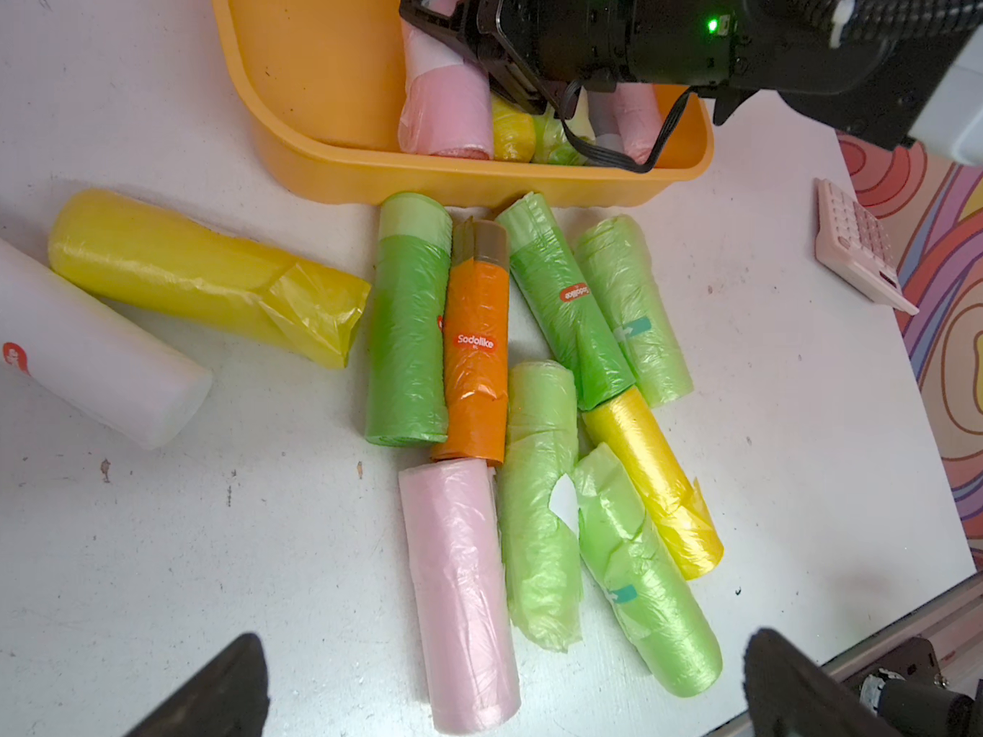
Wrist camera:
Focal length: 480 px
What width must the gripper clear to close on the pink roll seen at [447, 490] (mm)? 47 millimeters
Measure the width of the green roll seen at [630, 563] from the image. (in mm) 46 millimeters
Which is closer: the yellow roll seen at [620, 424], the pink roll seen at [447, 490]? the pink roll
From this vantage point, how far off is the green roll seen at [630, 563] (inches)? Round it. 12 inches
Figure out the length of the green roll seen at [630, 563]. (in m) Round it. 0.16 meters
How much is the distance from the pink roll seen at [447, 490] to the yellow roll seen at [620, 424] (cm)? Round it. 13 centimeters
